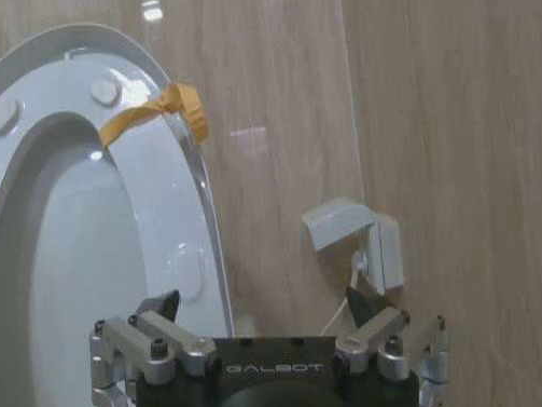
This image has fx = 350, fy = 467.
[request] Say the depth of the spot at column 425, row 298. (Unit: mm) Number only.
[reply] 628
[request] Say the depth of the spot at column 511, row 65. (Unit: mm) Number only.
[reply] 366
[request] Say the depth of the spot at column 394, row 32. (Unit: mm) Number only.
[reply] 596
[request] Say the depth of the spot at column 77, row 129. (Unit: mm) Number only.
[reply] 443
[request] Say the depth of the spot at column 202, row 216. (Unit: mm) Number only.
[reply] 388
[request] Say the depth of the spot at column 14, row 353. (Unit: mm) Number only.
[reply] 413
